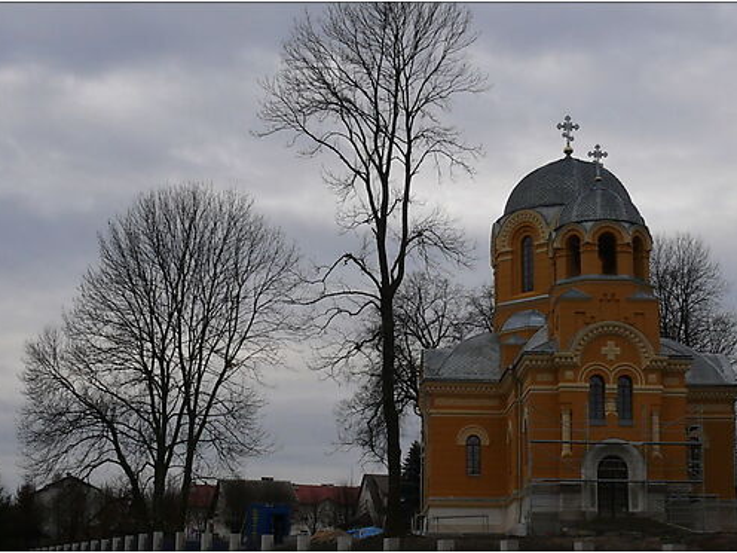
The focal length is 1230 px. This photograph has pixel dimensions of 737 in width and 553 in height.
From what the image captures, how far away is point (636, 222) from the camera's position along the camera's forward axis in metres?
36.2

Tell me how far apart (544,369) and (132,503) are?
39.6ft

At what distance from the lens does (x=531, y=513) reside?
32.7 m

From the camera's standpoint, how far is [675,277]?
156ft

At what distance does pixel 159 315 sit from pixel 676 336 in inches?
851

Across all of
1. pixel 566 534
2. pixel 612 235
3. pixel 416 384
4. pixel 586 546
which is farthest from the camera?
pixel 416 384

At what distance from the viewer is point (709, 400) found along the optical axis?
38899mm

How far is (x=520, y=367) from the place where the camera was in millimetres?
35226

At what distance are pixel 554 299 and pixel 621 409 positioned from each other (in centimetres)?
369

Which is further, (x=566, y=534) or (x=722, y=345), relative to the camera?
(x=722, y=345)

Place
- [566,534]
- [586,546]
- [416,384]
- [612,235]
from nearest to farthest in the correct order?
[586,546] → [566,534] → [612,235] → [416,384]

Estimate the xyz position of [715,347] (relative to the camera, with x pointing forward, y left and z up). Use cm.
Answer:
(4688, -1326, -270)

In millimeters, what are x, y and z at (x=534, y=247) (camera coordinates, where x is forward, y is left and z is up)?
(41046, -5529, 967)

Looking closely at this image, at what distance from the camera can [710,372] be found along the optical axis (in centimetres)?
3918

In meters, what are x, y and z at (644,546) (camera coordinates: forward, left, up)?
(27.08, -6.08, -5.95)

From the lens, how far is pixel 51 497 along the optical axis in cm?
6403

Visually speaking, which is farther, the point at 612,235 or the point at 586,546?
the point at 612,235

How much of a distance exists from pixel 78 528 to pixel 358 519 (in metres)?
23.3

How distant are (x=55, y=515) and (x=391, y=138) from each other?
1307 inches

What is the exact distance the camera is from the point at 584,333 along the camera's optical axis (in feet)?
112

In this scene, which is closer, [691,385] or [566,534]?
[566,534]

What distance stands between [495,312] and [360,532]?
8591mm

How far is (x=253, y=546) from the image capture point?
1221 inches
